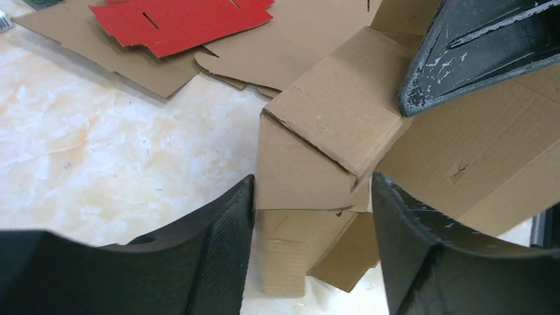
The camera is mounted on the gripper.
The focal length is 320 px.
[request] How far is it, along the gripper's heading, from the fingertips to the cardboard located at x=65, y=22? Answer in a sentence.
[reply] It's 24.3 centimetres.
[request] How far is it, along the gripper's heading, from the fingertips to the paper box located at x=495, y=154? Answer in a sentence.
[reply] It's 2.7 centimetres.
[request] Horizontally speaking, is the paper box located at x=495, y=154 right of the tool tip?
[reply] yes
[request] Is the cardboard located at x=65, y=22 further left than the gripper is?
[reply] yes
